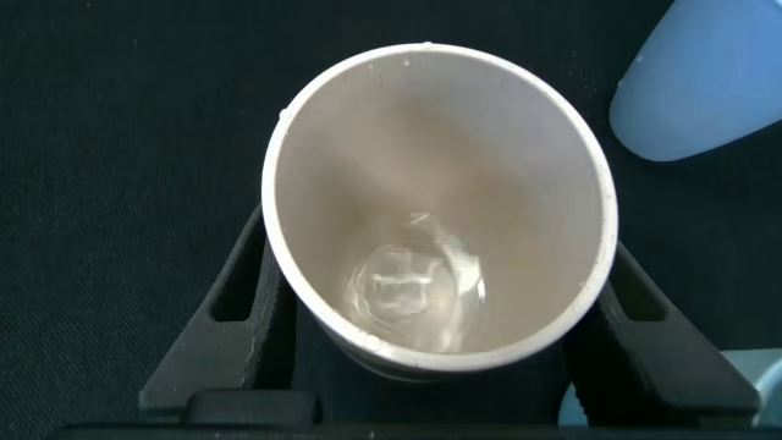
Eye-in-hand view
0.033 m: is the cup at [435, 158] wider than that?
yes
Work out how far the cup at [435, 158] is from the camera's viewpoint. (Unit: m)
Roughly 0.127 m from the viewpoint.
